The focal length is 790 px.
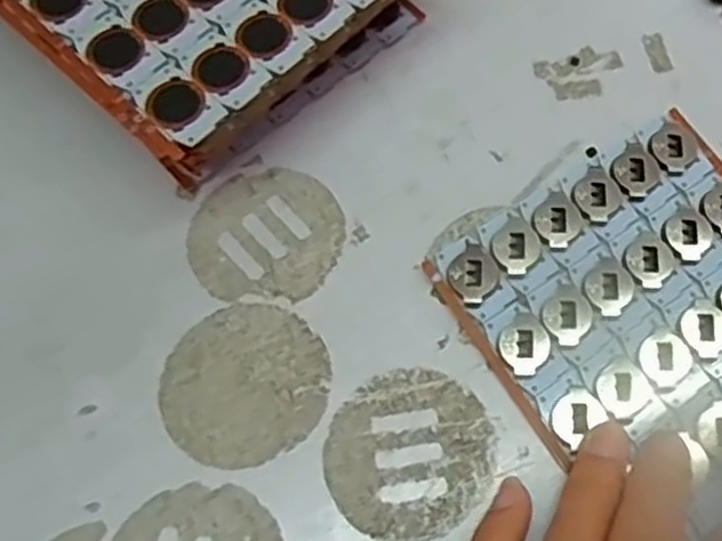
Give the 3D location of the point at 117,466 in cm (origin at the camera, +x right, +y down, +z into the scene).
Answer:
(-7.5, 6.2, 26.7)

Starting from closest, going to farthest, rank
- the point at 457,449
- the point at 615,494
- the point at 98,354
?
the point at 615,494 → the point at 457,449 → the point at 98,354

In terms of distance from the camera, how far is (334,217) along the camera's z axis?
0.957 ft

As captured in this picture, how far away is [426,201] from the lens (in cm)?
29.0

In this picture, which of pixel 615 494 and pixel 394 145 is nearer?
pixel 615 494

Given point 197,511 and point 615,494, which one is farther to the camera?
point 197,511

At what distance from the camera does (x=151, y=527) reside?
0.26 metres

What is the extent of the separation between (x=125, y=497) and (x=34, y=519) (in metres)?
0.03

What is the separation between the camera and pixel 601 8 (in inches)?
12.34

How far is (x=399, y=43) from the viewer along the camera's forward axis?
315 millimetres

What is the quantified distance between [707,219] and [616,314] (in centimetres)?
5.1

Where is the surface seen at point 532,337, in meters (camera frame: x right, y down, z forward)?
(0.058, 0.022, 0.260)

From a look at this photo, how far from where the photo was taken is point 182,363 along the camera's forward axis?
10.91 inches

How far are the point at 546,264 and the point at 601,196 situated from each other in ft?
0.11

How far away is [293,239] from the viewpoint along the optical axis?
29.0 cm

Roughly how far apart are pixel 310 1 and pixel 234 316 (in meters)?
0.11

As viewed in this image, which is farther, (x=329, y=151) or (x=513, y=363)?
(x=329, y=151)

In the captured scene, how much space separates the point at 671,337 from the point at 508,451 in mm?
67

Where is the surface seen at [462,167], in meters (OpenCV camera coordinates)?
(0.039, -0.039, 0.294)

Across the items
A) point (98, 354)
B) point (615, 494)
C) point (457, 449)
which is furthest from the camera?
point (98, 354)

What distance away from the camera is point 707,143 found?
0.930ft

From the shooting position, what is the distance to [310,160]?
0.986 feet

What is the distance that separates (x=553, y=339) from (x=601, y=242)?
4.2cm
